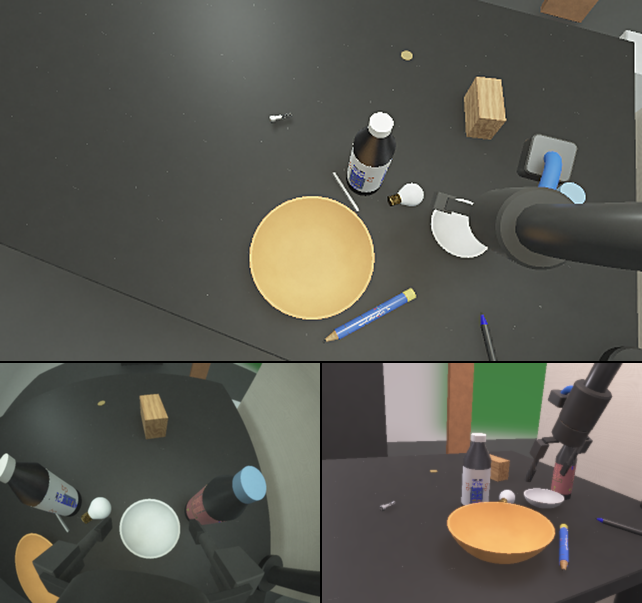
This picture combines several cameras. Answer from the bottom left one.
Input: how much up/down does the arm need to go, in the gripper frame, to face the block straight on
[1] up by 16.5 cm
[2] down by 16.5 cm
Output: [1] up by 16.5 cm
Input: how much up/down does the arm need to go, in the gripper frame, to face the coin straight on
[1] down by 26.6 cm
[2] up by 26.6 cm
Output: [2] up by 26.6 cm
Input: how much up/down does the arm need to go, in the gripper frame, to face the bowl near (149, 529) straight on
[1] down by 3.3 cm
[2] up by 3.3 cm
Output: [1] down by 3.3 cm
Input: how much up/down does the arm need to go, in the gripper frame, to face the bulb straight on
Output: up by 0.4 cm
